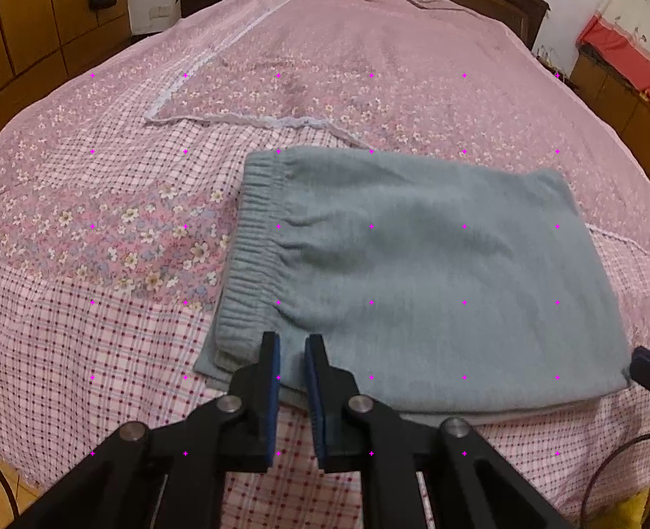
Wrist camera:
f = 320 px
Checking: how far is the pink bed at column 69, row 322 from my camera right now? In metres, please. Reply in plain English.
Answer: It's 0.126 m away.
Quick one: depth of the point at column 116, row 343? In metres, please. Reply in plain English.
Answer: Depth: 0.129 m.
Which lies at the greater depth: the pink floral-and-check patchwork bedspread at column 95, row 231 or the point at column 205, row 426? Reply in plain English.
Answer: The pink floral-and-check patchwork bedspread at column 95, row 231 sits farther back.
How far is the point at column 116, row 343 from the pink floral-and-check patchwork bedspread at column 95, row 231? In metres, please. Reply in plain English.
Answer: That's roughly 0.080 m.
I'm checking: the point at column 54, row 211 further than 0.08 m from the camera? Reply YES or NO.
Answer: YES
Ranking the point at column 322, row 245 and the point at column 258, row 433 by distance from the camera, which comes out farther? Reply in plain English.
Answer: The point at column 322, row 245 is further away.
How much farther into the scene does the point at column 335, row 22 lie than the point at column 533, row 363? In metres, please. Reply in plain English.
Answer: Roughly 0.422 m farther from the camera.
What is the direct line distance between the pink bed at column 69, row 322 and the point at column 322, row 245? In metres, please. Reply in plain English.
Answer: Approximately 0.146 m.
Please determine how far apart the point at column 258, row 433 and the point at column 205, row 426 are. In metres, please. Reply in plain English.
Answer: Roughly 0.014 m in a straight line.
